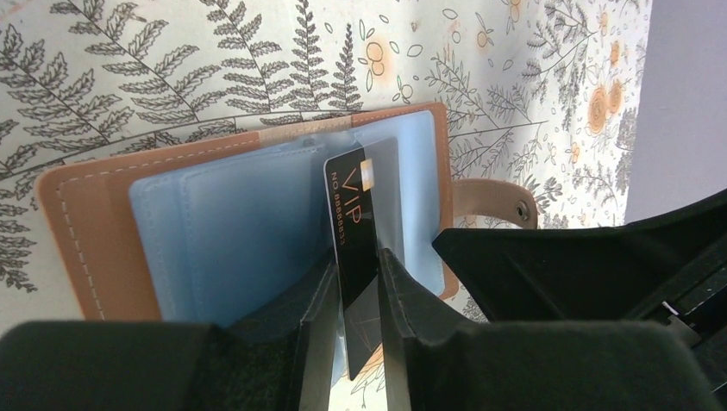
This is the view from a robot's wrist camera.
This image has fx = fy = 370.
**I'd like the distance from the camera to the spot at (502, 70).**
roughly 215mm

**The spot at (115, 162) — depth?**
roughly 97mm

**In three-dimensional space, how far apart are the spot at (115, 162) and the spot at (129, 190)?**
roughly 9mm

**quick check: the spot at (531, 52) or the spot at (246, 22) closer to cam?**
the spot at (246, 22)

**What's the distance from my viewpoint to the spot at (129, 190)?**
roughly 96mm

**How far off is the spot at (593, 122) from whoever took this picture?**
roughly 312mm

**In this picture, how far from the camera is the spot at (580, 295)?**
roughly 143mm

